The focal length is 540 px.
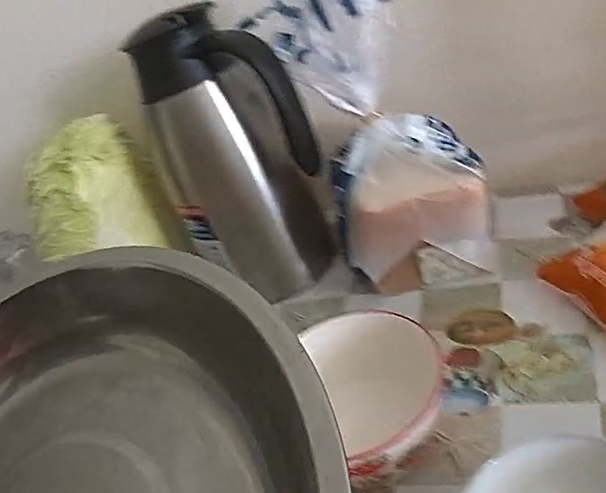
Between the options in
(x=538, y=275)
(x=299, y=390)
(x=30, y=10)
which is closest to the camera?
(x=299, y=390)

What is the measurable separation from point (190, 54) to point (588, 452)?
1.282 feet

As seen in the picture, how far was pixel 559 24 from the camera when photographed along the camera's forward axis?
1.397 ft

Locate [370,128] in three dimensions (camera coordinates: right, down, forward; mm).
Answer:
(50, -92, 406)

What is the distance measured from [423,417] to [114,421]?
0.170 m

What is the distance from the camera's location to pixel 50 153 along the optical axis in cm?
48.4

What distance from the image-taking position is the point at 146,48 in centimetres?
40.7

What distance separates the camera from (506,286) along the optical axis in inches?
16.57

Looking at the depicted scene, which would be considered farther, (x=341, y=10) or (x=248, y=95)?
(x=248, y=95)

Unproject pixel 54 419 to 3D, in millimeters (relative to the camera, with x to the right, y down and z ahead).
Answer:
(-95, 61, 179)

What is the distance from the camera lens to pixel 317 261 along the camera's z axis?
511 mm

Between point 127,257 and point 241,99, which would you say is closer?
point 127,257

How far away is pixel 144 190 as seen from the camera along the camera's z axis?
0.514m

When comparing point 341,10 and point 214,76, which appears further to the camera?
point 214,76

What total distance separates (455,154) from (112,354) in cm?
31.6

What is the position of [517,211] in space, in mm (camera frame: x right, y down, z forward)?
(209, -42, 500)

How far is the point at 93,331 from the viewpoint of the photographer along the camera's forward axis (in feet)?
0.629

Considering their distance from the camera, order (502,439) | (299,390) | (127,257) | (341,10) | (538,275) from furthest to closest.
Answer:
(538,275) → (341,10) → (502,439) → (127,257) → (299,390)

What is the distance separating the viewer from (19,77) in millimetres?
593

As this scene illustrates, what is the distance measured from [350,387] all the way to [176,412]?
9.26 inches

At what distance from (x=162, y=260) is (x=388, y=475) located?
8.93 inches

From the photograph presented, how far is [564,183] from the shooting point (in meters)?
0.514

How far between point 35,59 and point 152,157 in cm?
25.9
